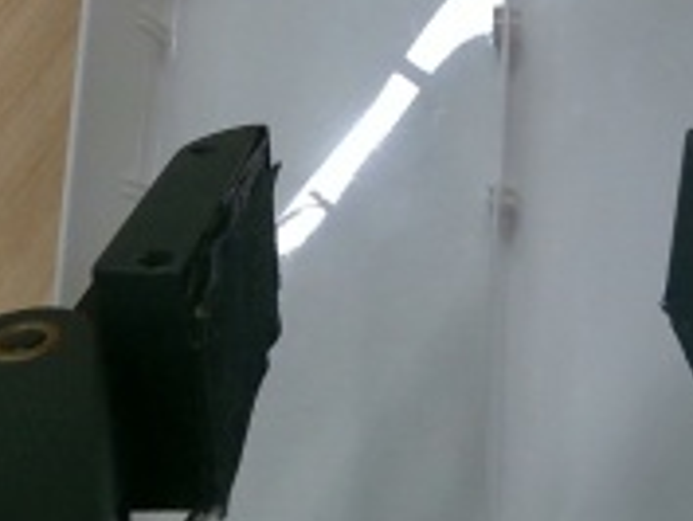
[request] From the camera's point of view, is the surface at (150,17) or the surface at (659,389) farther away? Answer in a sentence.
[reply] The surface at (150,17) is farther.
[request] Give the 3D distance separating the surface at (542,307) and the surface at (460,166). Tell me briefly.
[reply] 3.5cm or so.
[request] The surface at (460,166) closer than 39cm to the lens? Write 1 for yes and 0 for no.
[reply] 1
